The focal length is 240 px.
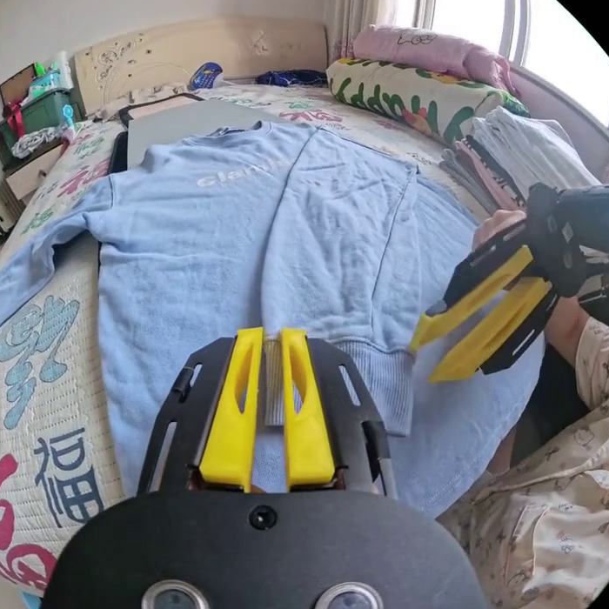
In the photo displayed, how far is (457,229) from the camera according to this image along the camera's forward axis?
0.36 metres

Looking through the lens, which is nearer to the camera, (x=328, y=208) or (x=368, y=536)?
(x=368, y=536)

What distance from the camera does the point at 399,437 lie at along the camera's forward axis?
166mm

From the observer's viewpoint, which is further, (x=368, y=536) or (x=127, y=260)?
(x=127, y=260)

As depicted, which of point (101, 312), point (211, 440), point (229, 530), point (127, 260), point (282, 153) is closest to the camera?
point (229, 530)

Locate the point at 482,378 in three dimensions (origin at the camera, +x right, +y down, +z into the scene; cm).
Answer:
(18.0, 6.7, 20.4)

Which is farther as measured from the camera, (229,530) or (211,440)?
(211,440)

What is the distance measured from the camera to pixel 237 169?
380 millimetres

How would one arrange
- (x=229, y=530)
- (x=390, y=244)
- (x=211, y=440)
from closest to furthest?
1. (x=229, y=530)
2. (x=211, y=440)
3. (x=390, y=244)

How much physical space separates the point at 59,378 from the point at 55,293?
0.448 ft

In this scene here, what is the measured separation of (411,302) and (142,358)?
0.885 feet

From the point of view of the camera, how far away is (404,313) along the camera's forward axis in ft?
0.79

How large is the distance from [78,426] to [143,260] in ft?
0.63

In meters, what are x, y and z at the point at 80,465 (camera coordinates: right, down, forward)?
(-0.195, 0.140, 0.125)

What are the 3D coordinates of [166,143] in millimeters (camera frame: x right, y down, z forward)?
(-354, -451, 518)

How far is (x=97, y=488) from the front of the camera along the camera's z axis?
0.12 metres

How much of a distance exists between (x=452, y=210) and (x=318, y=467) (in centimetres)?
48.4

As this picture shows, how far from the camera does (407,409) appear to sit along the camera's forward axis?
18.0 cm

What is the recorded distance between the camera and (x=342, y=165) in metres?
0.43

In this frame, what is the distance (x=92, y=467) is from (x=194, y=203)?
343 mm

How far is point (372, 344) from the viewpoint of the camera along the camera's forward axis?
0.693 feet

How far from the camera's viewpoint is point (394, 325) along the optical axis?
231mm

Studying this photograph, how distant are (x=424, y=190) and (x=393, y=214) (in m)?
0.14
